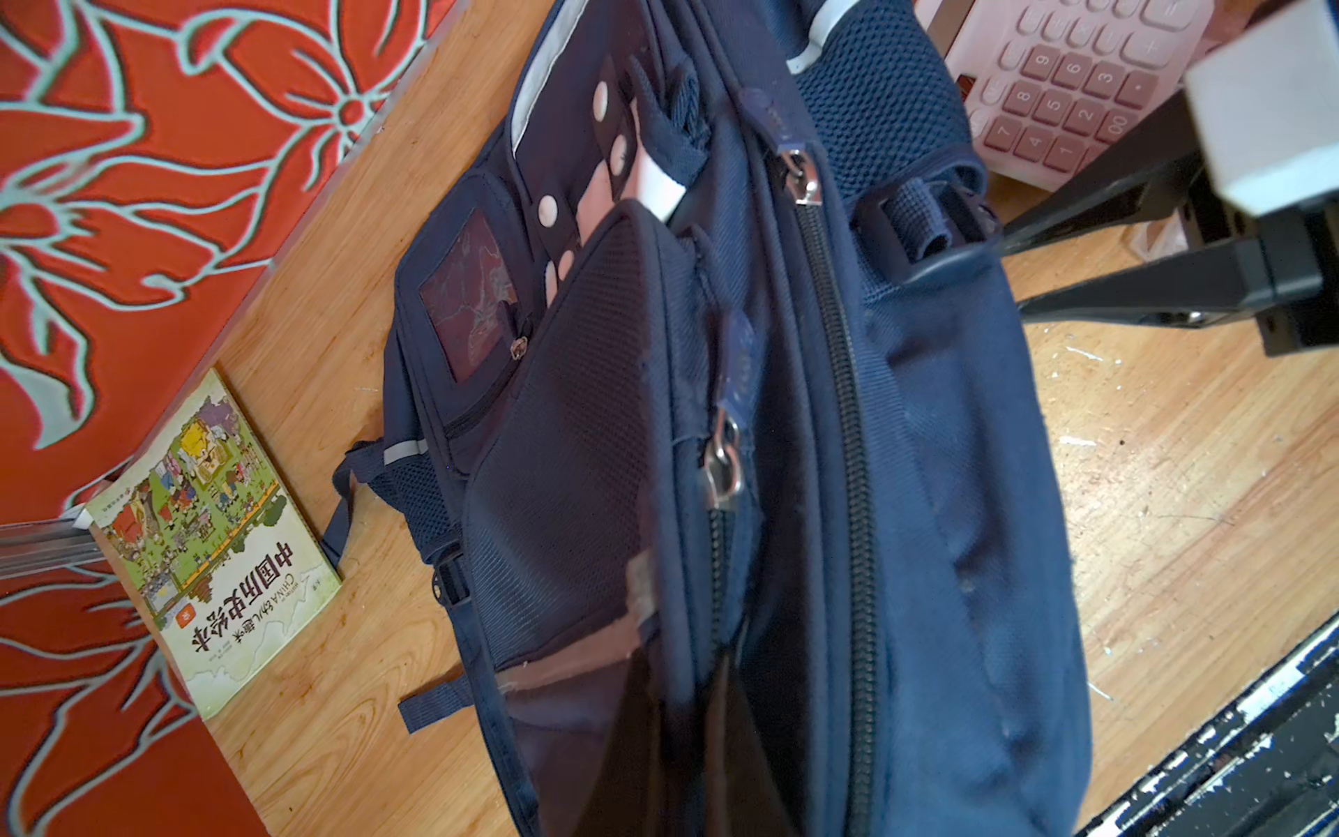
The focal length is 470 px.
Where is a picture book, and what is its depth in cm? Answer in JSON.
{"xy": [220, 562], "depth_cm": 43.2}
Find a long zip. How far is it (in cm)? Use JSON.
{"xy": [802, 172], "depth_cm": 12.2}
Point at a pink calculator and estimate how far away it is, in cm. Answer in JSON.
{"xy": [1062, 68], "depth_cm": 27.4}
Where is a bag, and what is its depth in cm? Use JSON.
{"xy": [708, 460], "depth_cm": 9.7}
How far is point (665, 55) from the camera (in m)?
0.152
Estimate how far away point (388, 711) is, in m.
0.391
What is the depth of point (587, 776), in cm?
12.8
